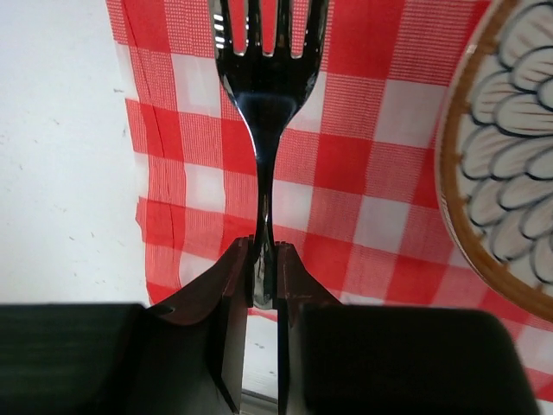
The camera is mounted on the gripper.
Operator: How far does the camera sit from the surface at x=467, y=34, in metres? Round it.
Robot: Approximately 0.14 metres.
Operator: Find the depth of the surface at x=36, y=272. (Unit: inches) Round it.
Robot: 13 inches.
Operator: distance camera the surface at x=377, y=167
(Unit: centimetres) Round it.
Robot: Close to 18 centimetres.
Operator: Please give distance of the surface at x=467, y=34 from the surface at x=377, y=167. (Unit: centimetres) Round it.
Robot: Looks like 7 centimetres.
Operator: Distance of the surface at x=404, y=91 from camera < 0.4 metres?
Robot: yes
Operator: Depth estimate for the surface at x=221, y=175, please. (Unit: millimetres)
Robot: Estimated at 211 millimetres.
